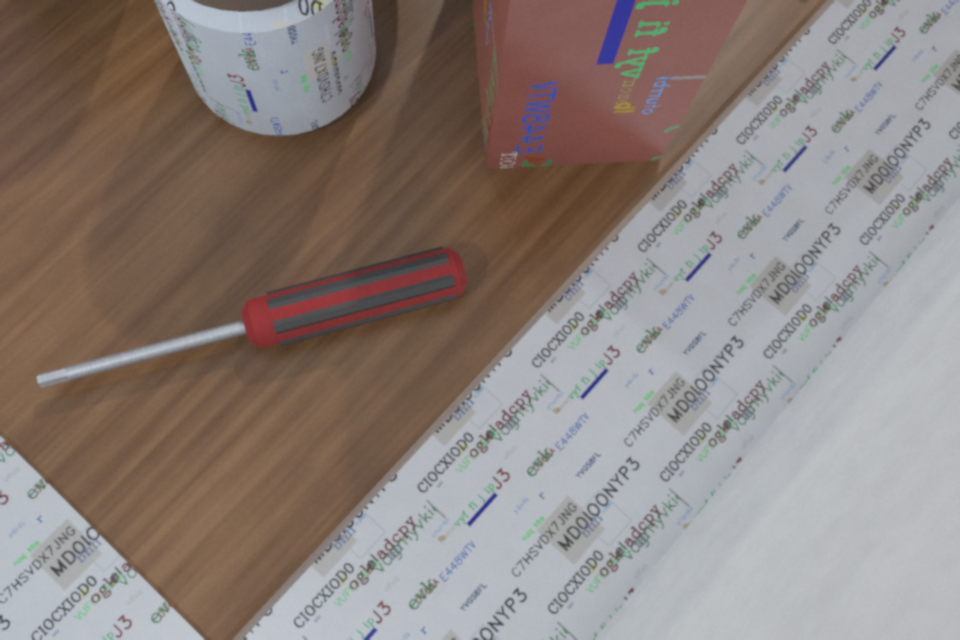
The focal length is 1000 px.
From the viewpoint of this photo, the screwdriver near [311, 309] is 34.8 centimeters away.
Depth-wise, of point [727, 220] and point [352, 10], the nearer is point [352, 10].
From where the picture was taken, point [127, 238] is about 37.0 centimeters away.
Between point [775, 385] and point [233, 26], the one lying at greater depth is point [775, 385].
